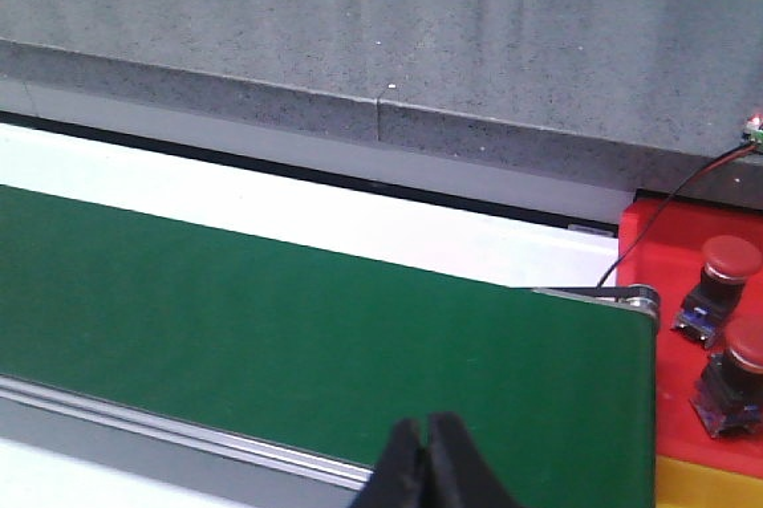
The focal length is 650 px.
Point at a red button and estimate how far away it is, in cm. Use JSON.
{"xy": [733, 257], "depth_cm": 42.7}
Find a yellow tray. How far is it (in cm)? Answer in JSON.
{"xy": [706, 504], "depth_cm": 37.7}
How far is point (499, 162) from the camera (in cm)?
53.8
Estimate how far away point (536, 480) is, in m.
0.316
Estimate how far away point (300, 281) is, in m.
0.412
